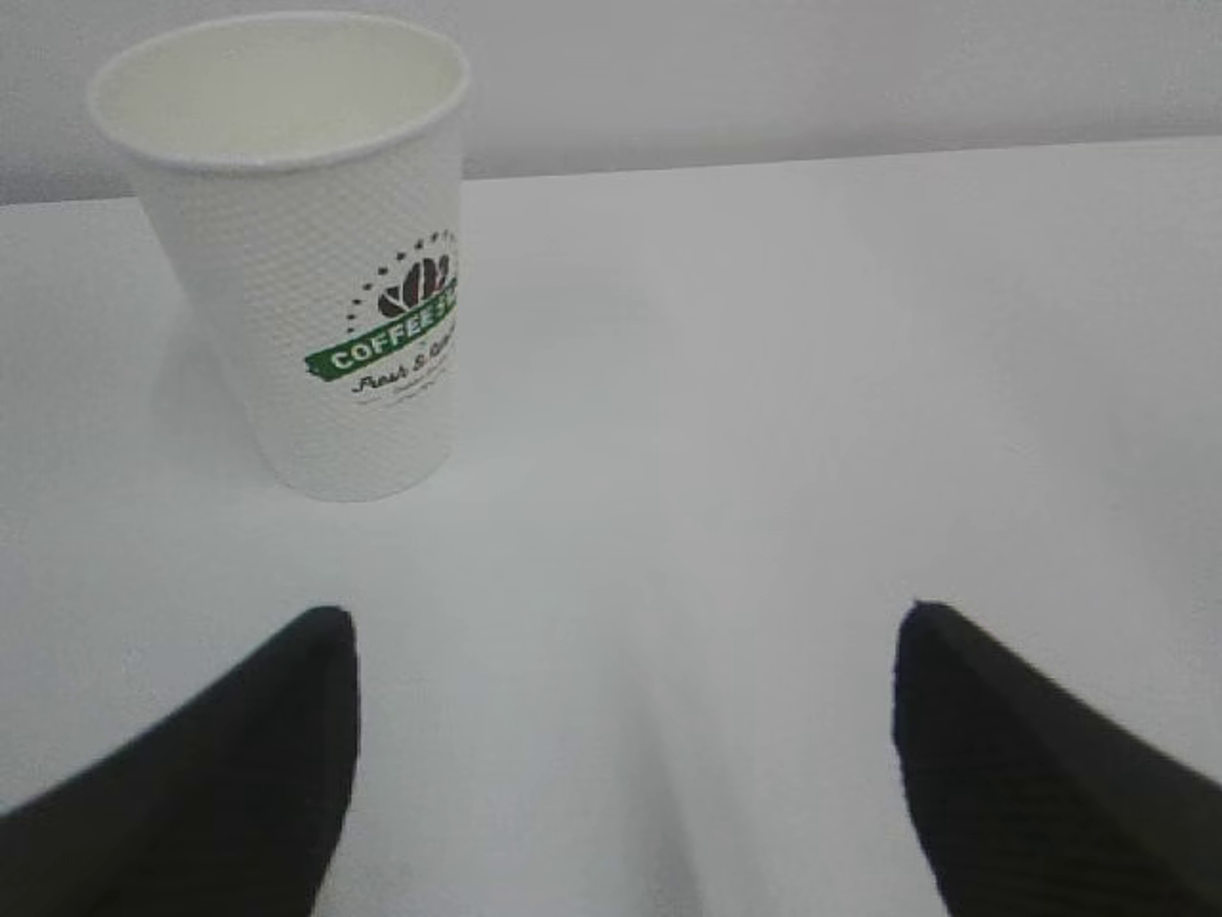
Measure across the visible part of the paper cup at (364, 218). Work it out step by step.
Actual size ≈ 7.1 cm
Opposite edges: (193, 306), (459, 171)
Size in pixels = √((459 - 193)² + (306 - 171)²) = 298 px
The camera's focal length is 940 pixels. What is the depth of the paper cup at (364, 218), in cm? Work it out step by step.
Depth = focal length · actual size / size in pixels = 940 · 7.1 / 298 = 22.4 cm
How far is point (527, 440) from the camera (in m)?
0.301
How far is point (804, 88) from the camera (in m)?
0.458
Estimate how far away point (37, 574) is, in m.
0.254
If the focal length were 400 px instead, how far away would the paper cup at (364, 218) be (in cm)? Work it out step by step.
Depth = focal length · actual size / size in pixels = 400 · 7.1 / 298 = 9.5 cm
